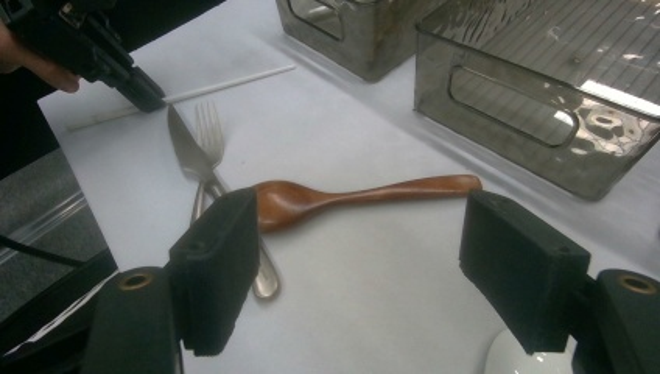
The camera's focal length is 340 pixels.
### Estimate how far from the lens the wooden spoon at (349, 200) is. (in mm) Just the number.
241

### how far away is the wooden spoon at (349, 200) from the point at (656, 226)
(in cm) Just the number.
19.0

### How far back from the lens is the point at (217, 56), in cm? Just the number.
38.7

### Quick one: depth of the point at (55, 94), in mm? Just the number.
394

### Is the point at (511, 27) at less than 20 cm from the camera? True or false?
False

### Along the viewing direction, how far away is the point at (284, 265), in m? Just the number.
0.231

